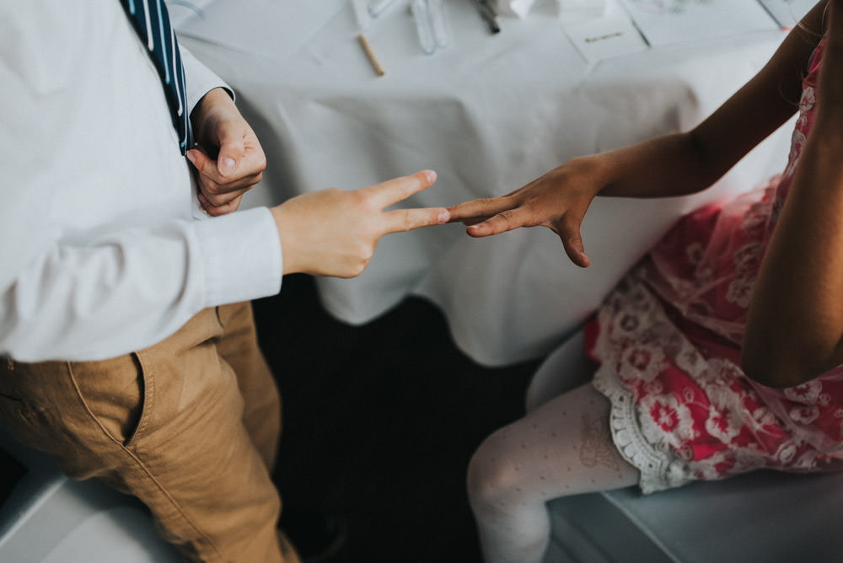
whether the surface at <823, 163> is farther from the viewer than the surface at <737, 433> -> Nope
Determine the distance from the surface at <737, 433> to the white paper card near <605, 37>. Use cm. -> ~43.5 centimetres
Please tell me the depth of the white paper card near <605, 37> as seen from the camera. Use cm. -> ~95.4 centimetres
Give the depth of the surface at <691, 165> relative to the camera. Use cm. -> ~91.8 centimetres
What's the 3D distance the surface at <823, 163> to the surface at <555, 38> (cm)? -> ~34.1 centimetres
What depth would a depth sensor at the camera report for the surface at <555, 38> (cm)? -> ~96.1 centimetres
